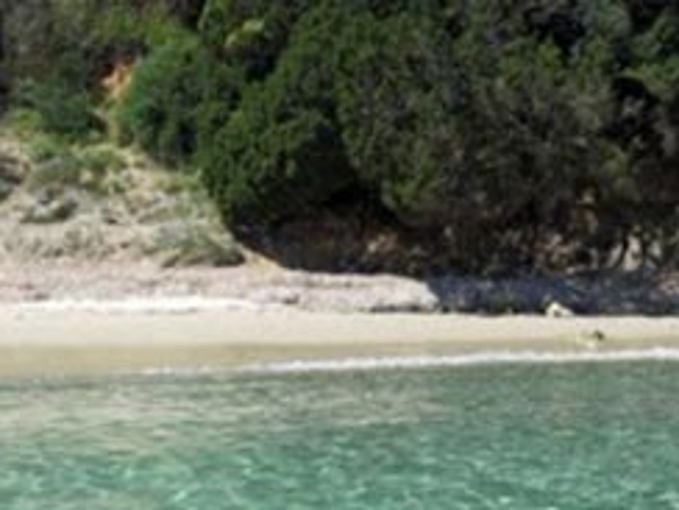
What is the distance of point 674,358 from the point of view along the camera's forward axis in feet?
70.7

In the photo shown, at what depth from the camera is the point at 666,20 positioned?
98.8ft

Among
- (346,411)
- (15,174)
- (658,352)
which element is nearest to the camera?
(346,411)

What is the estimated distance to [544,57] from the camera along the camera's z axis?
28.6 metres

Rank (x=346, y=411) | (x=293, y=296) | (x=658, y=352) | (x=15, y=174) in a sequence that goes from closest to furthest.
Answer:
(x=346, y=411) → (x=658, y=352) → (x=293, y=296) → (x=15, y=174)

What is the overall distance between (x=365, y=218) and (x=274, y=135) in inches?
128

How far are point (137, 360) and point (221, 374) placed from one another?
228 centimetres

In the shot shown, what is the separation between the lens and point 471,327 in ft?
84.4

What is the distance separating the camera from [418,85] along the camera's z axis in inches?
1109

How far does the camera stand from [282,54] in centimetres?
3162

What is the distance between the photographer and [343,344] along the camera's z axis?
24.5 m

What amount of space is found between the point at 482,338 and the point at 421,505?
14545mm

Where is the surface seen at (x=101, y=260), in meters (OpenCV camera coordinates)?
(-5.04, 0.13, 30.75)

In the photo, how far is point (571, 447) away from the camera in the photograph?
12.9m

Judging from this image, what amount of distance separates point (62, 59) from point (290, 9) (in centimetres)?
990

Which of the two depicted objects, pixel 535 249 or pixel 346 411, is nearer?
pixel 346 411

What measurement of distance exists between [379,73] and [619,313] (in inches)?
266

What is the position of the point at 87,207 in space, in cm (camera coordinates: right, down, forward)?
(-577, -107, 3333)

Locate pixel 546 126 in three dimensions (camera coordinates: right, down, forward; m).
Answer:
(4.03, -2.47, 28.05)

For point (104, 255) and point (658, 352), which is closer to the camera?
point (658, 352)

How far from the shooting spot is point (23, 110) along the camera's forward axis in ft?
128

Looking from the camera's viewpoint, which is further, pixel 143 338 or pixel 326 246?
pixel 326 246

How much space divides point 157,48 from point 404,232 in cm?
1072
